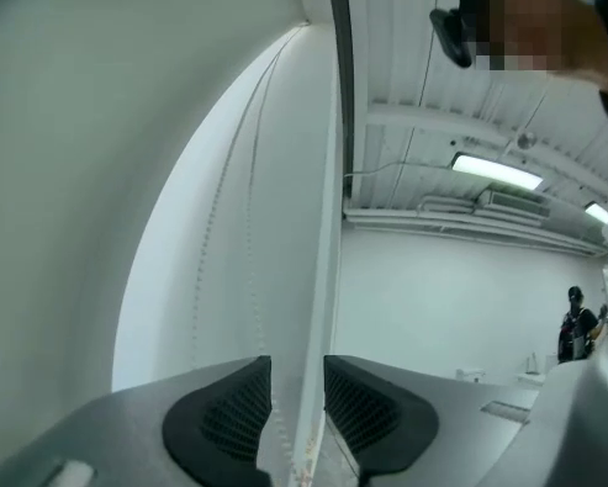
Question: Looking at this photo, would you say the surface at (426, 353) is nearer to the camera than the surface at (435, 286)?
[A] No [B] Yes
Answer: B

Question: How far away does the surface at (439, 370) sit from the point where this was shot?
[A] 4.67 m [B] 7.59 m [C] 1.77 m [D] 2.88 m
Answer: C

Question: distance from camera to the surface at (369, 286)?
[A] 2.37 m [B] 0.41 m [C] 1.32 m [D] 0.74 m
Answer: A

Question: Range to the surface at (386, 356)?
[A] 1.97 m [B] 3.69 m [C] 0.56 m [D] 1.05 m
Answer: A

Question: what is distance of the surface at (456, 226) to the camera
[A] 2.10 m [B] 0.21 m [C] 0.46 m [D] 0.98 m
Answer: A

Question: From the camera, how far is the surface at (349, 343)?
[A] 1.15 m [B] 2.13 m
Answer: B

